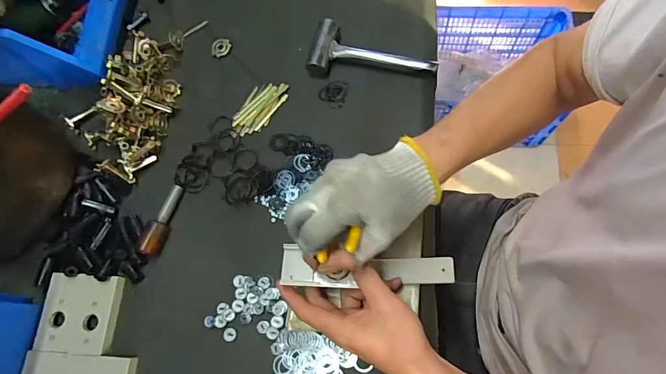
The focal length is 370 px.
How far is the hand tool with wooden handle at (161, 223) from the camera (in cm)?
47.1
